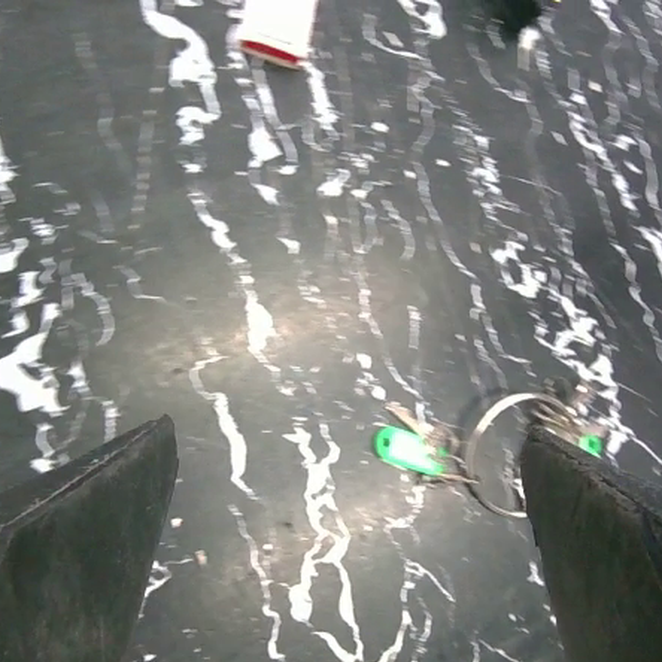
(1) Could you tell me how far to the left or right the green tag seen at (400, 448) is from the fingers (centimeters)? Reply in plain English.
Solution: The lateral offset of the green tag seen at (400, 448) from the gripper fingertips is 3.3 centimeters right.
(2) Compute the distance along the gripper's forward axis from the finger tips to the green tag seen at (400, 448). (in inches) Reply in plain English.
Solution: The approach-axis offset between the TCP and the green tag seen at (400, 448) is 4.4 inches.
